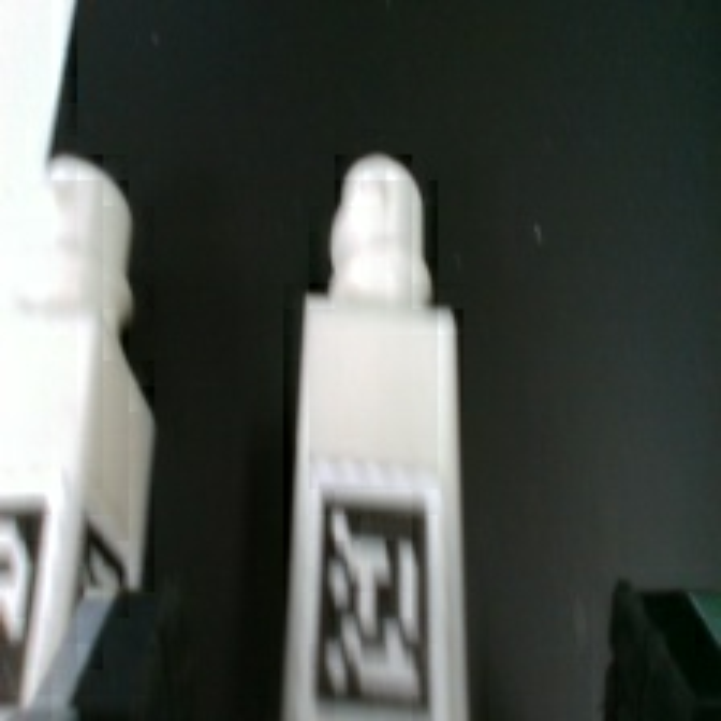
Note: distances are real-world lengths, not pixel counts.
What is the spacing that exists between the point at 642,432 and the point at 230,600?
10.4 cm

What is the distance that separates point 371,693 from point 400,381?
3.2cm

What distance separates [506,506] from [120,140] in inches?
4.83

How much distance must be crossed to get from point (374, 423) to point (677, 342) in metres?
0.091

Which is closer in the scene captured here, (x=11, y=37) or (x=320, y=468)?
(x=320, y=468)

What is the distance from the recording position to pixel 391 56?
0.160 meters

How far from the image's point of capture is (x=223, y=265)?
0.457ft

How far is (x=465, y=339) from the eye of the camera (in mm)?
135

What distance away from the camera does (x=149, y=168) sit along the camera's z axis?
0.147m

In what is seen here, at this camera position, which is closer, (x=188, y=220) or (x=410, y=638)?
(x=410, y=638)

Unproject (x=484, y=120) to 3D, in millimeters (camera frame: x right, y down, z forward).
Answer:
(36, -40, 154)

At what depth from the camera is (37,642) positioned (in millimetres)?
85

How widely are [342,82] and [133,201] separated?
0.210 feet

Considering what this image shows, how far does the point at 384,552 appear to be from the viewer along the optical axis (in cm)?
9.0

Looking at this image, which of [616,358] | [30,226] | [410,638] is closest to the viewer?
[410,638]

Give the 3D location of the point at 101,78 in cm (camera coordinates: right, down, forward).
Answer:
(-8.0, -4.7, 15.5)

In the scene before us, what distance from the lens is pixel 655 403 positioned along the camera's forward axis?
131 millimetres

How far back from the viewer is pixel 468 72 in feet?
0.520

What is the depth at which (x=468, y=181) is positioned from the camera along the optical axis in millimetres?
148

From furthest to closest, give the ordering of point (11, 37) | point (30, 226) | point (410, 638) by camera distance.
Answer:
point (11, 37)
point (30, 226)
point (410, 638)

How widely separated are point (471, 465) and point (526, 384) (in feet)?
0.065

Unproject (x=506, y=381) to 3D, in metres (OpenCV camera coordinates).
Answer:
(0.037, 0.004, 0.132)
